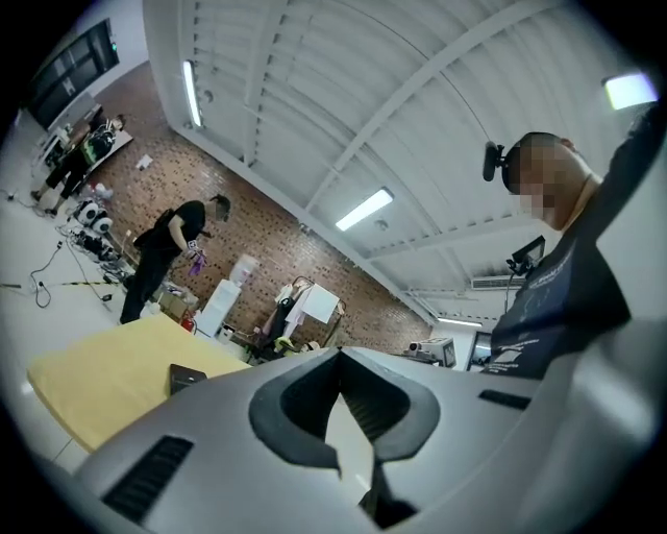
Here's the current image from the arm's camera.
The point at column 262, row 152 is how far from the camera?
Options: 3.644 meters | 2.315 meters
2.315 meters

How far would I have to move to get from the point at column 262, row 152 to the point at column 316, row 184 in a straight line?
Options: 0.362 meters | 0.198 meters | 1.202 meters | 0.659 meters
1.202 meters

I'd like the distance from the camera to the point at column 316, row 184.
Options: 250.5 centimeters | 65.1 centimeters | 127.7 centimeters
250.5 centimeters

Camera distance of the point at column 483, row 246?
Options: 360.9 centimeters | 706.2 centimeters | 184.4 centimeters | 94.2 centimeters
184.4 centimeters

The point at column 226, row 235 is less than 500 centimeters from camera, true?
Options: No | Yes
Yes

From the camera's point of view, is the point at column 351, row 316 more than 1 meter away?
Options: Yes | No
Yes

